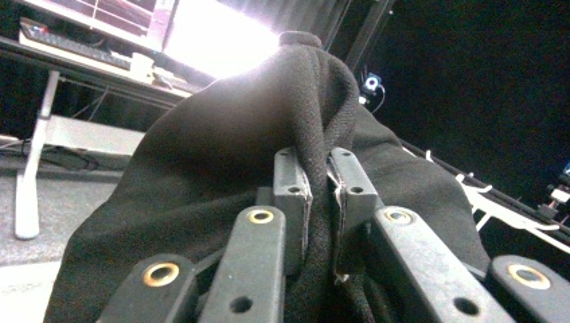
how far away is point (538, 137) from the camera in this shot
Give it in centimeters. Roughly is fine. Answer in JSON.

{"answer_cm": 119}

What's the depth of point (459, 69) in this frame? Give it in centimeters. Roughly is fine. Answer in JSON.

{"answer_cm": 153}

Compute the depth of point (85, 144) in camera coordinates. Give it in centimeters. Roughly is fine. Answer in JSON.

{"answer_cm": 160}

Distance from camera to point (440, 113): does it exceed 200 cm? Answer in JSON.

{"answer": false}

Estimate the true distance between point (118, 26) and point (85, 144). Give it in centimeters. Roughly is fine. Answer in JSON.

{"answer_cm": 67}

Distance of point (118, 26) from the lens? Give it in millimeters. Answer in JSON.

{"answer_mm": 1363}

